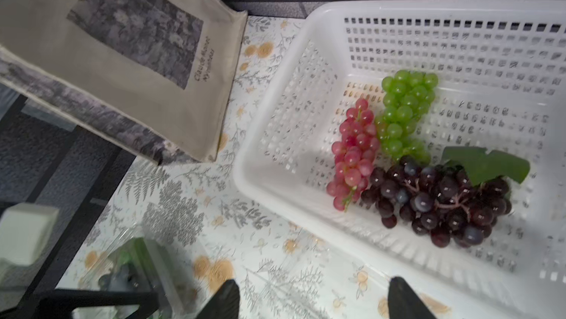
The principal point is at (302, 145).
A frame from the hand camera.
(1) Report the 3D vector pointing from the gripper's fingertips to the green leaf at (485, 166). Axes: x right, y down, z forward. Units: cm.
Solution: (16.0, -3.4, 13.9)
